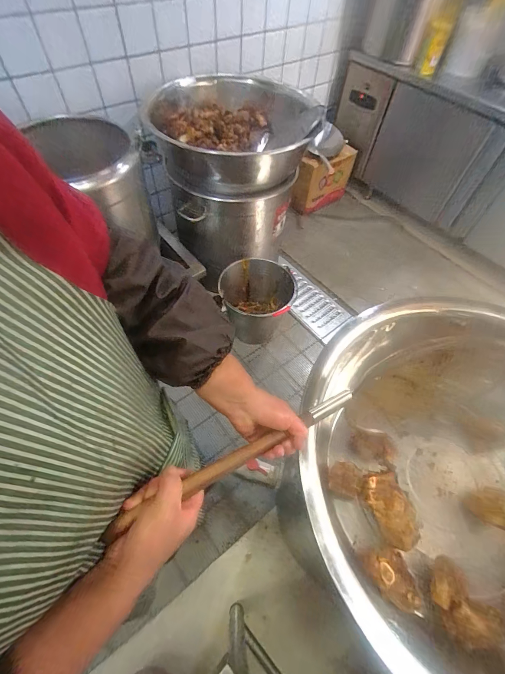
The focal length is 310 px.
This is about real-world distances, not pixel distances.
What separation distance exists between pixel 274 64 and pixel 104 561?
275.5cm

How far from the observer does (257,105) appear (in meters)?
1.652

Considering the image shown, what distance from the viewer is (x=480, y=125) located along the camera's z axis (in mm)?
1728

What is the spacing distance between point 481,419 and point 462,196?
1.809 meters

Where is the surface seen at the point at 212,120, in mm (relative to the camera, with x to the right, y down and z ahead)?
(-180, -981, 1406)

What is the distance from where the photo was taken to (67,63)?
1.254 m

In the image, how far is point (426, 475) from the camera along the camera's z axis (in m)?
0.745

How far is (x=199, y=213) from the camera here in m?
1.443

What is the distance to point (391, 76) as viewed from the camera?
79.73 inches

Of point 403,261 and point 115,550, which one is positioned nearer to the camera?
point 115,550

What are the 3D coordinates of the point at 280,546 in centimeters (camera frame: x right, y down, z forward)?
(10.8, 81.3, 119.9)

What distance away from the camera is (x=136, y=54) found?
141.6cm

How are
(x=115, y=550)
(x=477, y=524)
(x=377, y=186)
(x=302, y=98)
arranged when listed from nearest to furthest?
(x=115, y=550) < (x=477, y=524) < (x=302, y=98) < (x=377, y=186)

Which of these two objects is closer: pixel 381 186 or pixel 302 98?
pixel 302 98

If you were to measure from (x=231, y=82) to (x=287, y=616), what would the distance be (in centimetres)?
238.6

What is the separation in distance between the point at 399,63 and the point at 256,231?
5.145ft

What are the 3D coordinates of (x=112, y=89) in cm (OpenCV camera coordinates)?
(-63.9, -112.8, 141.3)

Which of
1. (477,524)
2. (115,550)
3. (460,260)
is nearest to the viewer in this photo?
(115,550)

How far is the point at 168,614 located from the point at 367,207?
276.7 centimetres

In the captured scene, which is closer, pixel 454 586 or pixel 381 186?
pixel 454 586

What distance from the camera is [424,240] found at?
7.405ft

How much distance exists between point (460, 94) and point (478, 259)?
97.5 centimetres

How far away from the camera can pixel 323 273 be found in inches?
88.12
